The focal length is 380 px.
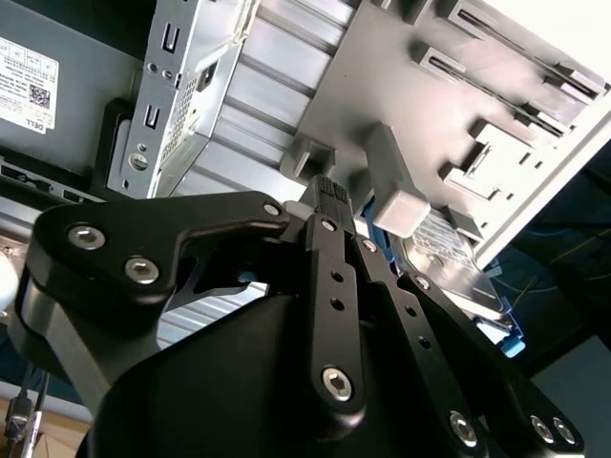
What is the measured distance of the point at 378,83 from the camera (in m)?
0.326

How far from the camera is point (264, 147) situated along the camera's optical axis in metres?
0.368

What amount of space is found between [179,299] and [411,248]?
226 mm

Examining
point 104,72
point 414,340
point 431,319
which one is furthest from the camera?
point 104,72

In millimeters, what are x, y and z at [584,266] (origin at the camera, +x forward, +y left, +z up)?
(1423, -1070, -150)

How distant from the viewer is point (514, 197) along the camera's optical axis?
1.272 ft

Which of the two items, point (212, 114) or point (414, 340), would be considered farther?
point (212, 114)

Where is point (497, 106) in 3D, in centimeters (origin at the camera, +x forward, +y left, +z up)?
(33.0, -17.1, 10.7)

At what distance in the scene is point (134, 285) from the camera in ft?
0.220

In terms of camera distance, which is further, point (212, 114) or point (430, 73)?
point (212, 114)

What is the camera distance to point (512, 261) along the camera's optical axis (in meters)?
1.403

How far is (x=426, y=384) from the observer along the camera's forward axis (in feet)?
0.238

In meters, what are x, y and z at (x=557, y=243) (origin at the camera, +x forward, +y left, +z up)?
(1.359, -0.920, -0.060)

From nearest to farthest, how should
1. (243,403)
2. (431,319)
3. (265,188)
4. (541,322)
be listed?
(243,403) → (431,319) → (265,188) → (541,322)

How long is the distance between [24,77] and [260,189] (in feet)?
0.749

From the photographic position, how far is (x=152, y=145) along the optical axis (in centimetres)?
18.9

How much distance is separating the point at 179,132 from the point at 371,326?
246 millimetres

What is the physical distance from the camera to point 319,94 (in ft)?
1.097

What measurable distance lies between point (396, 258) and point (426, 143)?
5.42 inches

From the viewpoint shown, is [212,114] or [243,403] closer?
[243,403]

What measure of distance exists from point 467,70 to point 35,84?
307 mm

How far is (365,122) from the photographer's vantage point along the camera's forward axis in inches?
13.59

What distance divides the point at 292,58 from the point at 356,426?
12.45 inches
